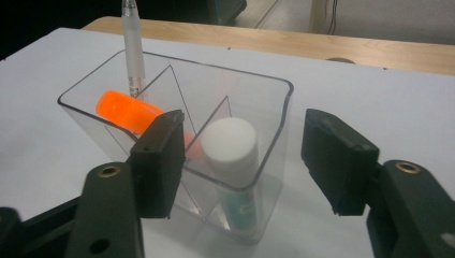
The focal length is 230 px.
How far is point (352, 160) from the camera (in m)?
0.073
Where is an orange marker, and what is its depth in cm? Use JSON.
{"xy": [126, 112], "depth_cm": 11.2}
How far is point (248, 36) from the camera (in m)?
0.406
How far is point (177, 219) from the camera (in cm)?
18.5
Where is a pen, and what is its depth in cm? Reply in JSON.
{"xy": [133, 45], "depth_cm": 14.6}
